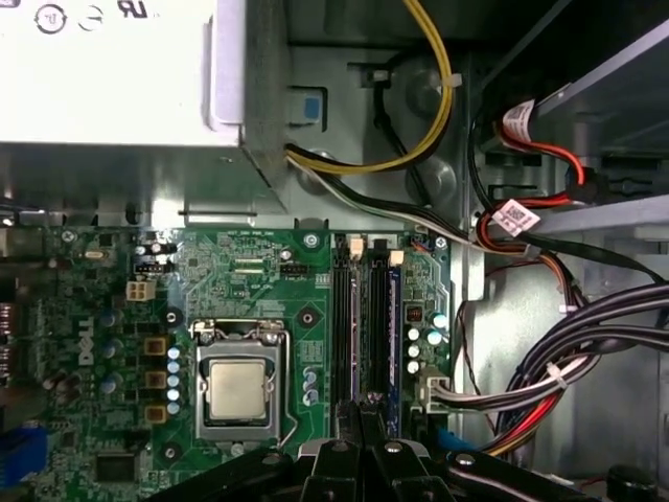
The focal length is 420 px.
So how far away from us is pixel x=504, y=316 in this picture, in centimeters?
25.2 centimeters.
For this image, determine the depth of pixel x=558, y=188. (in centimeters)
24.2 centimeters.
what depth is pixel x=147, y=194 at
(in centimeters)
16.6 centimeters.
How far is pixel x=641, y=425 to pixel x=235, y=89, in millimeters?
309 millimeters.
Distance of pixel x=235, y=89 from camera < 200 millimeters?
Yep.
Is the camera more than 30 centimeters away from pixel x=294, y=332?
Nope.
